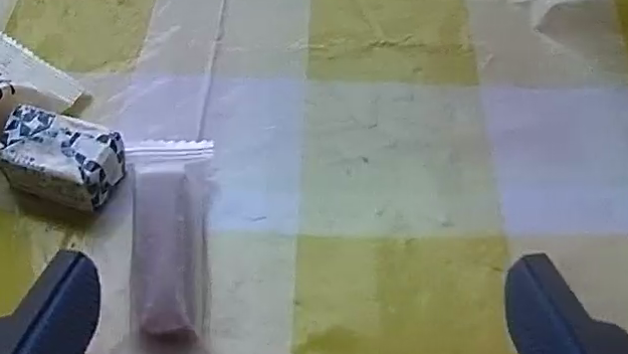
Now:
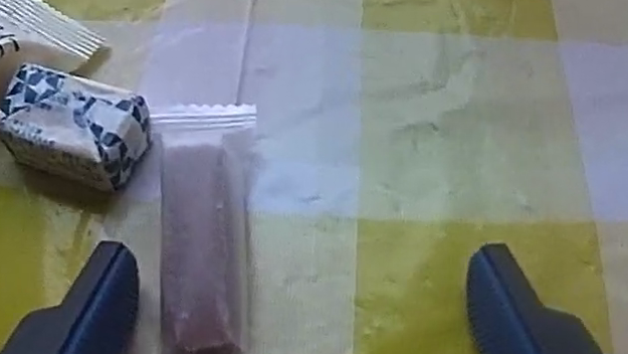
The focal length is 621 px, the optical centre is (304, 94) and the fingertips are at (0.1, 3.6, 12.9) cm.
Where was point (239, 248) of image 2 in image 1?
[196, 256]
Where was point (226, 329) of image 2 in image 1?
[184, 317]
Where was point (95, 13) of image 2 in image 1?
[79, 66]
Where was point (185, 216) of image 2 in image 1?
[152, 228]
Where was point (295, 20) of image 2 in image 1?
[250, 72]
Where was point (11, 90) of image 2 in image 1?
[8, 125]
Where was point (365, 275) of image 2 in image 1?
[303, 279]
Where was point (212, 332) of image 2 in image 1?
[173, 318]
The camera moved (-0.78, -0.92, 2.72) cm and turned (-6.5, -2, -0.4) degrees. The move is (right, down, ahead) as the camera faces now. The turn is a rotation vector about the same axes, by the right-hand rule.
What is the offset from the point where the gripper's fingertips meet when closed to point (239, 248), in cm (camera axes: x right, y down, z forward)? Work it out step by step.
Same point in image 1: (196, 256)
Lens distortion: small
Corrected for the turn = (196, 256) rotated by (6.5, 2, 0.4) degrees = (220, 181)
Disparity in y = 181 - 248 = -67 px
Pixels from centre = 181 - 94 = 87 px
Depth = (focal length · move down - pixels from centre · move ahead) / disparity = (621 · (-0.92) - 87 · 2.72) / (-67) = (-571.32 - 236.64) / (-67) = -807.96 / (-67) = 12.1 cm
Right of the camera = (x - centre x) · depth / focal length = (239 - 304) · 12.1 / 621 = -1.3 cm
Down from the camera = (y - centre y) · depth / focal length = (248 - 94) · 12.1 / 621 = 3.0 cm
From the fingertips = (right, down, depth) - fingertips = (-1.3, 3.0, 12.1) - (0.1, 3.6, 12.9) = (-1.4, -0.6, -0.8) cm
Would closing now pinch that exact spot? yes
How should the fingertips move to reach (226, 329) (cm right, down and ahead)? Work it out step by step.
Same point in image 1: (184, 317)
Lens distortion: large, but it has little effect on this depth
Corrected for the turn = (184, 317) rotated by (6.5, 2, 0.4) degrees = (209, 238)
Disparity in y = 238 - 329 = -91 px
Pixels from centre = 238 - 94 = 144 px
Depth = (focal length · move down - pixels from centre · move ahead) / disparity = (621 · (-0.92) - 144 · 2.72) / (-91) = (-571.32 - 391.68) / (-91) = -963 / (-91) = 10.6 cm
Right of the camera ≈ -1.4 cm
Down from the camera ≈ 4.3 cm
From the fingertips = (right, down, depth) - fingertips = (-1.4, 4.3, 10.6) - (0.1, 3.6, 12.9) = (-1.5, 0.7, -2.3) cm
Would closing now pinch that exact spot? yes
